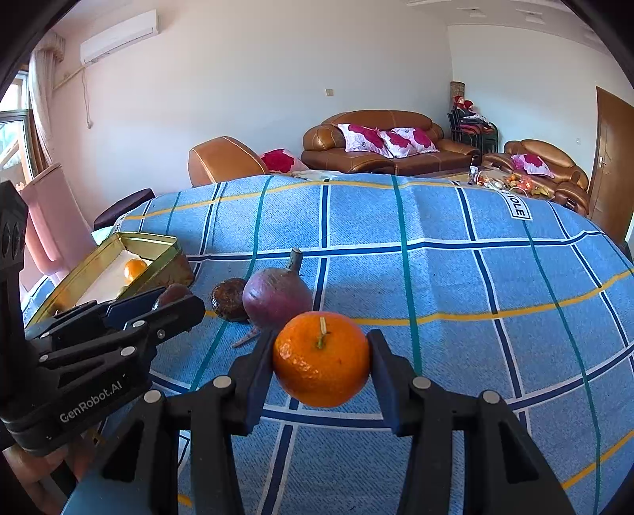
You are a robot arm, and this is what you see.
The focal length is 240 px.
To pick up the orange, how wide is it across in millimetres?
41 mm
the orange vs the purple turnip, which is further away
the purple turnip
